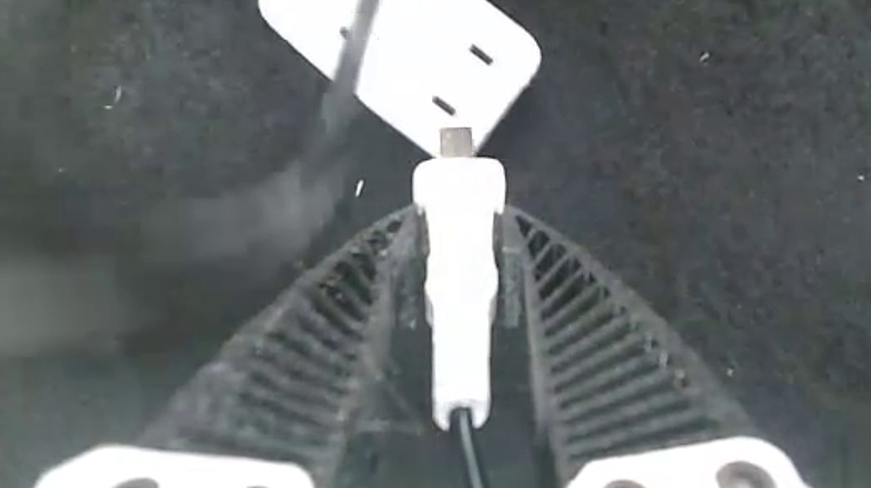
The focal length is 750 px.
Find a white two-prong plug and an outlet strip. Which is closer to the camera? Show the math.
White two-prong plug: at (459, 296), depth ≈ 11.9 cm
Outlet strip: at (398, 38), depth ≈ 15.0 cm
Comparison: 11.9 < 15.0
Answer: white two-prong plug
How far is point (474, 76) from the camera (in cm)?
14.9
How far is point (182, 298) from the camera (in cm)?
16.1
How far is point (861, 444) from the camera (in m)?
0.158
